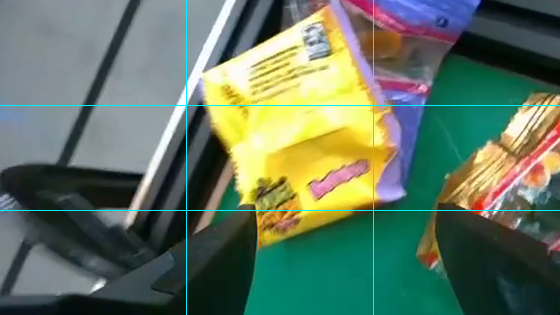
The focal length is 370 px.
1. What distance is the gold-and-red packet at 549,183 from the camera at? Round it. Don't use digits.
eleven centimetres
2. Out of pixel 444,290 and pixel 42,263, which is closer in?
pixel 444,290
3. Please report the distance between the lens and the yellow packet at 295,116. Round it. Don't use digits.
thirteen centimetres
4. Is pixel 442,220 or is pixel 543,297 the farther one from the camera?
pixel 442,220
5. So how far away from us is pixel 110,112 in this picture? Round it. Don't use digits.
one hundred fifty-four centimetres
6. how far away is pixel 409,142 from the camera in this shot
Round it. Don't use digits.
thirteen centimetres
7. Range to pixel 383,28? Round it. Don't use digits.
twelve centimetres
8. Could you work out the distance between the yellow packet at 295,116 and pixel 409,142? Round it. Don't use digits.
four centimetres
